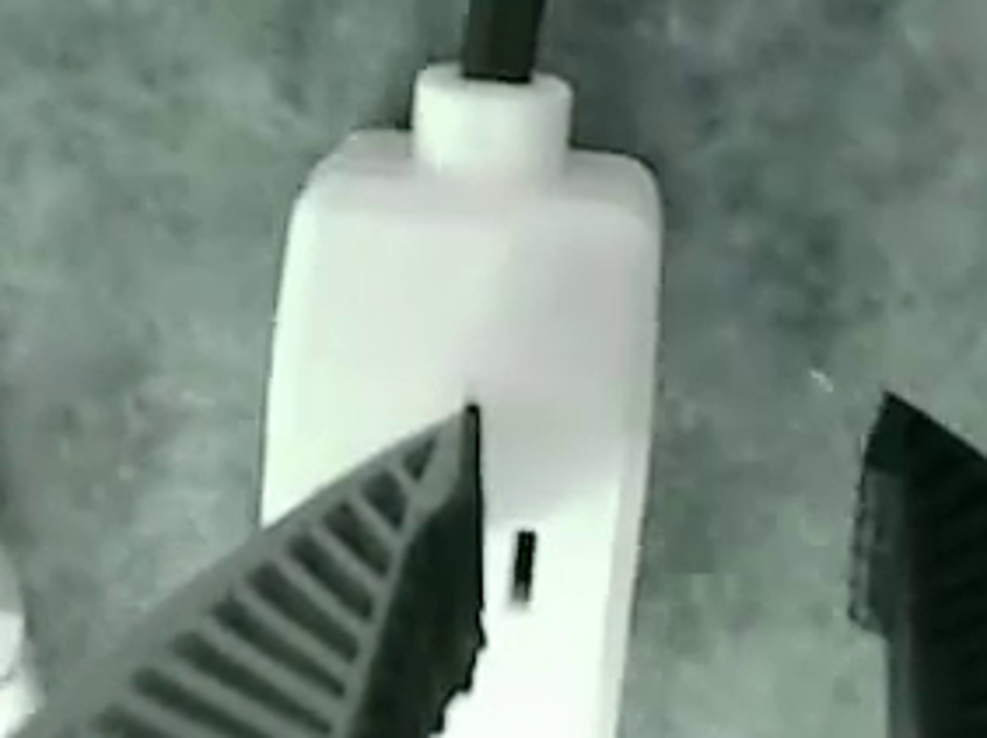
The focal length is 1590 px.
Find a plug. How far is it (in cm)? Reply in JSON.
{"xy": [467, 253], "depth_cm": 12.1}
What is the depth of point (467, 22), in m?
0.119
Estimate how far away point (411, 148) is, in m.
0.121
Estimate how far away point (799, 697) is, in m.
0.148
